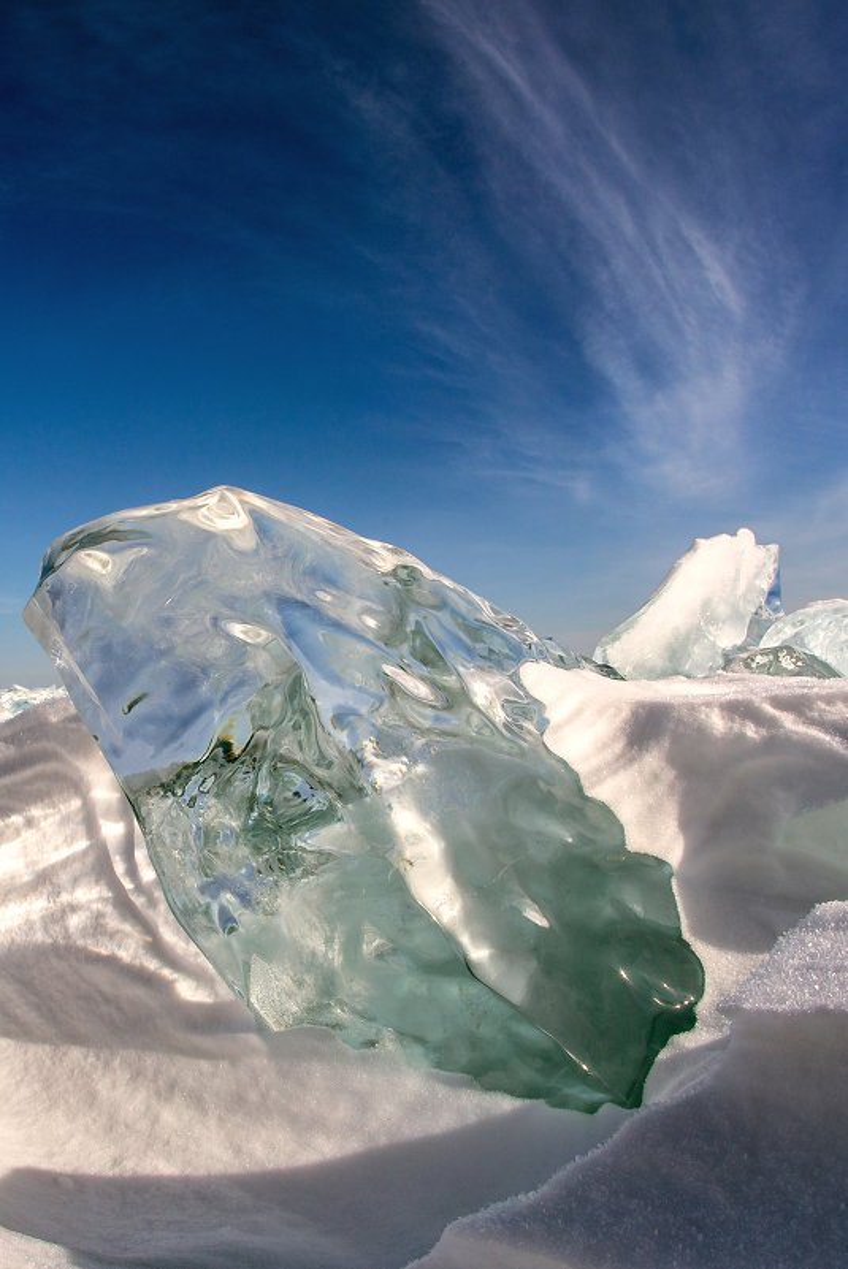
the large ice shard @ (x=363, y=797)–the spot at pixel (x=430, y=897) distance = 0.10 m.
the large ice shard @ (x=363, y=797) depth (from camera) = 0.80 m.
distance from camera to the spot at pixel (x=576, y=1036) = 0.74 m.
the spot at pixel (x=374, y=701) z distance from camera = 0.82 m.
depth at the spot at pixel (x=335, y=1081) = 0.82 m.
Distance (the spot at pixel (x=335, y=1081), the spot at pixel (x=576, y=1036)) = 0.23 m.
